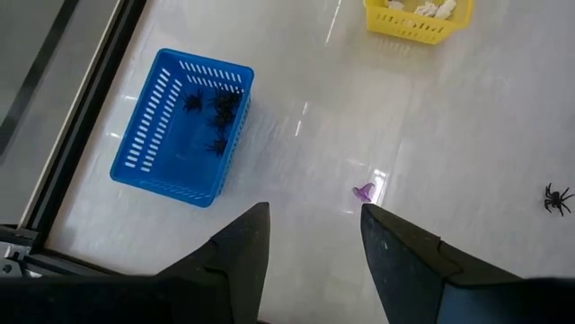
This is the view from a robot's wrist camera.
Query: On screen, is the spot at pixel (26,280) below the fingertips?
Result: Yes.
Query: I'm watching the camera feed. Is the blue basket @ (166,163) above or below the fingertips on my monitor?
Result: In the camera image, the blue basket @ (166,163) is above the fingertips.
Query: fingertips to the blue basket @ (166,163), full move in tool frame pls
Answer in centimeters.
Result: Using the gripper's own axes, the move from the fingertips to the blue basket @ (166,163) is 16.0 cm to the left, 6.2 cm down and 23.2 cm forward.
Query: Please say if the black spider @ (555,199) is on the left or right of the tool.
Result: Easy: right.
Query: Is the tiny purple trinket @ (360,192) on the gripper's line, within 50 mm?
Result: No
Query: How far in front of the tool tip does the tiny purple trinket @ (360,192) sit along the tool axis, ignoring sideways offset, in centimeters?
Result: About 20.6 cm.
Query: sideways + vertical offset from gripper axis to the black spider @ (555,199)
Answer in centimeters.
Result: The alignment correction needed for the black spider @ (555,199) in the end effector's frame is 28.0 cm to the right and 8.8 cm down.
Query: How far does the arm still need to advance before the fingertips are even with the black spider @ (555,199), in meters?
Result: About 0.189 m, forward only.
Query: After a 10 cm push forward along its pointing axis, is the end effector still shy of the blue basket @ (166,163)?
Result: Yes
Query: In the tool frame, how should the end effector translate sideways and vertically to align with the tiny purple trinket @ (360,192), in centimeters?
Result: The gripper should go 7.0 cm to the right and 8.7 cm down.
